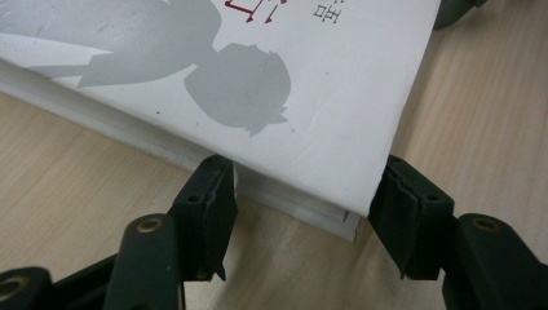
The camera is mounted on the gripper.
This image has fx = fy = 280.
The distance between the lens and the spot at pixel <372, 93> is 0.088 m.
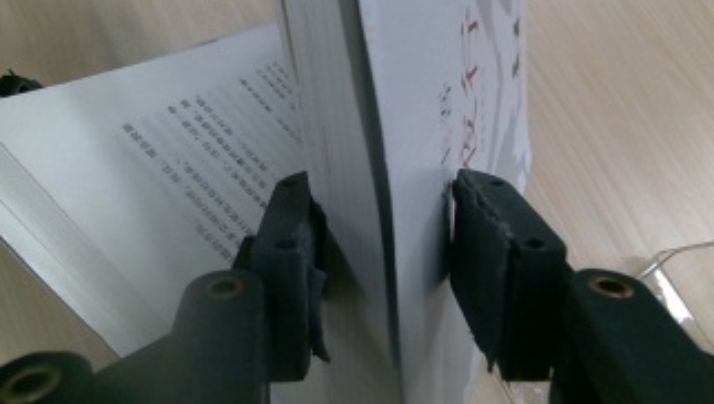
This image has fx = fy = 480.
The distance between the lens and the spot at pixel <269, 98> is 0.188 m.
